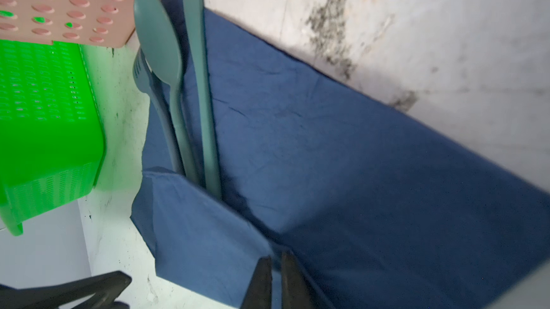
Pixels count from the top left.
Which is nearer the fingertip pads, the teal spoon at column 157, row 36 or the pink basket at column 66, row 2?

the teal spoon

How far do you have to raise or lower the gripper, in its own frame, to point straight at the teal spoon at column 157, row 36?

up 3.3 inches

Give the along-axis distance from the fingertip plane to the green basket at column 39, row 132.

5.9 inches

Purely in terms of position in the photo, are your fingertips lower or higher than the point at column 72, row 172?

lower

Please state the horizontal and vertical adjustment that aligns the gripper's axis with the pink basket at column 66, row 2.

left 4.9 inches, up 4.0 inches

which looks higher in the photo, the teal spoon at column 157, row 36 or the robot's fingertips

the teal spoon at column 157, row 36

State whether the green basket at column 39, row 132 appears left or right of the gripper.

left

